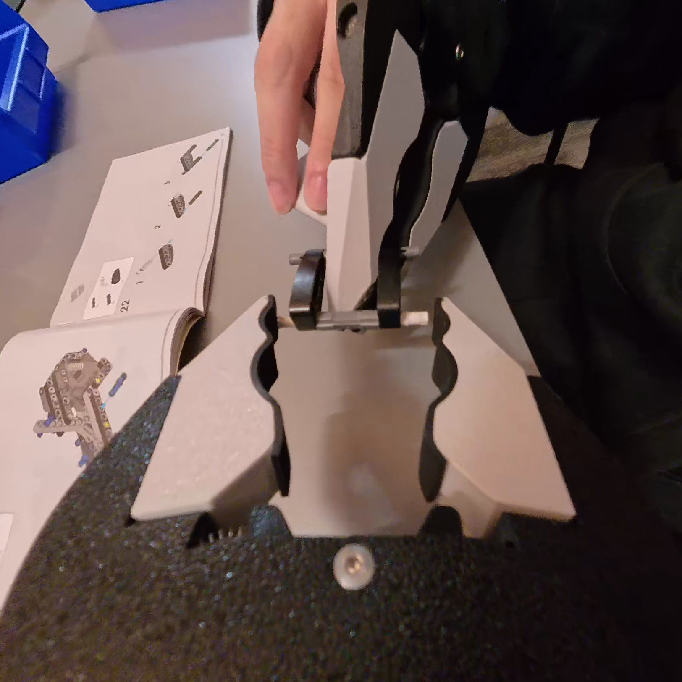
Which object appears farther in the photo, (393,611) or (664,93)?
(664,93)

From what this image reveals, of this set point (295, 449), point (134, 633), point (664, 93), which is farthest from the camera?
point (664, 93)

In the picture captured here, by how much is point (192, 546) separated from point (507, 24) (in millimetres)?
213

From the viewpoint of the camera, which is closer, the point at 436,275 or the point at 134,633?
the point at 134,633

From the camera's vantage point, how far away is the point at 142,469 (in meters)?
0.070

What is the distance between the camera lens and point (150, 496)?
0.065 metres

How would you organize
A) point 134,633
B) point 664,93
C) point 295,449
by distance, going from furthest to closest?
point 664,93 > point 295,449 > point 134,633

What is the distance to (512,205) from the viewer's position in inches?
10.79

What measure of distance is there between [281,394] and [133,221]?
21.7cm

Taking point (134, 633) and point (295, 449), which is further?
point (295, 449)

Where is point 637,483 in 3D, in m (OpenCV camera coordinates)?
(0.148, 0.070, 0.162)

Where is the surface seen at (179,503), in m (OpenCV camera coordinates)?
(-0.029, 0.030, 0.064)

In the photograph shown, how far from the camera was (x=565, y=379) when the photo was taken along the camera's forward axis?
0.198 m

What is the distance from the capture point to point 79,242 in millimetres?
305

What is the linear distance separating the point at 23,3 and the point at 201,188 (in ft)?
2.632

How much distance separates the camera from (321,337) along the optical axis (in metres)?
0.207

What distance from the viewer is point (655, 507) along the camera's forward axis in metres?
0.168

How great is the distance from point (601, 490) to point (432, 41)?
14.6 cm

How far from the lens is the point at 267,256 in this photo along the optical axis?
0.243 m

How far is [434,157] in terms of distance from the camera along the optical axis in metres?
0.138

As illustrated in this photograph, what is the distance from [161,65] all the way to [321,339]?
0.435 meters

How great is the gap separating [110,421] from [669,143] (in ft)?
1.117

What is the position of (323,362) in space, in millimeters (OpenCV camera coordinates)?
(-9, 12, 200)
